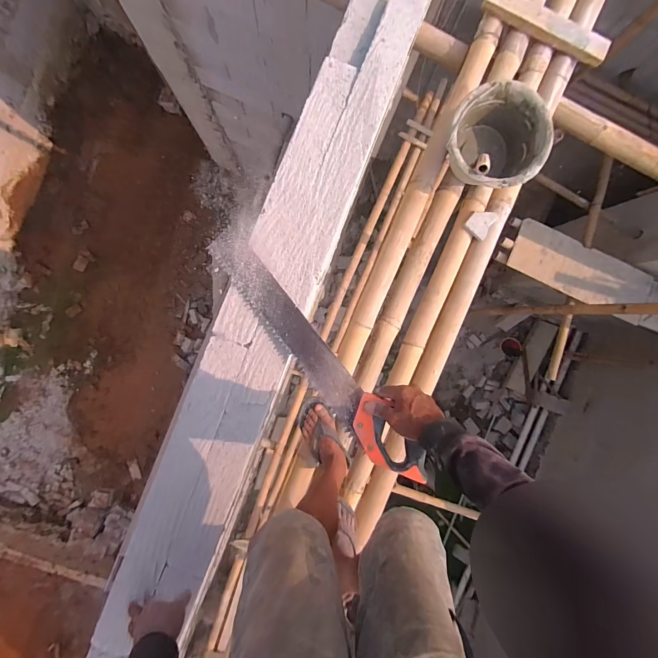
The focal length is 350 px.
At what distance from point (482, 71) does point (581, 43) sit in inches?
10.33

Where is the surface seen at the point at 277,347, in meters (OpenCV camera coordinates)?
(-0.098, 0.035, 0.650)

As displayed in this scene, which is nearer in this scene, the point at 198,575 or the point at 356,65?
the point at 198,575

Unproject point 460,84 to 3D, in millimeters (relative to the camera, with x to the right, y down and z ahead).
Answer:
(382, -708, 1002)

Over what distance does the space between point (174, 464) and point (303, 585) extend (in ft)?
1.000

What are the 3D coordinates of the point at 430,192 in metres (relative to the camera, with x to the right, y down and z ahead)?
(0.297, -0.398, 1.007)

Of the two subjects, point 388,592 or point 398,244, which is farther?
point 398,244

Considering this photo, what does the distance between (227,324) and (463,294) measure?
0.735 meters

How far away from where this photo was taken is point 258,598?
20.94 inches

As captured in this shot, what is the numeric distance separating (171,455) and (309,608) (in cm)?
34.2

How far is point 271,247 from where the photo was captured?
0.659m

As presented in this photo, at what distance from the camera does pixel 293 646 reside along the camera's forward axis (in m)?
0.465

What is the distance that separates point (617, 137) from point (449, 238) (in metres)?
0.627

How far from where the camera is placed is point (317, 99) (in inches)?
26.52

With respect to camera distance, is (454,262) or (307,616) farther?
(454,262)

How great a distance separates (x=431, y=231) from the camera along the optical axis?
1.038m

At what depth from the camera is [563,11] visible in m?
1.025

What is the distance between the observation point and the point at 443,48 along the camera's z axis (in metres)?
1.063

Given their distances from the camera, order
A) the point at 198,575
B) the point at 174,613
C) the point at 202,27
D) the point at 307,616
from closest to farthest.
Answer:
1. the point at 307,616
2. the point at 174,613
3. the point at 198,575
4. the point at 202,27

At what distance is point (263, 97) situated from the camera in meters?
2.397

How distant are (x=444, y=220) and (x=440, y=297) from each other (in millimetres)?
230

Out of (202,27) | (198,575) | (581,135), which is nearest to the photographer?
(198,575)

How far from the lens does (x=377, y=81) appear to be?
0.679 m
